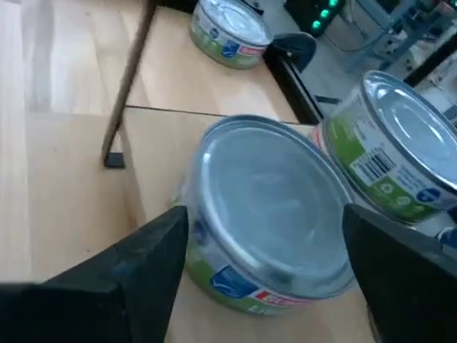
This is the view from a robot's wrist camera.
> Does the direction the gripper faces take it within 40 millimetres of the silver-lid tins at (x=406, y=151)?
nope
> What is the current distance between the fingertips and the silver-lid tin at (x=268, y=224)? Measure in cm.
The gap is 1.1 centimetres.
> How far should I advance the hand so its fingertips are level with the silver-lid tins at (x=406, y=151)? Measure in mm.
About 40 millimetres.
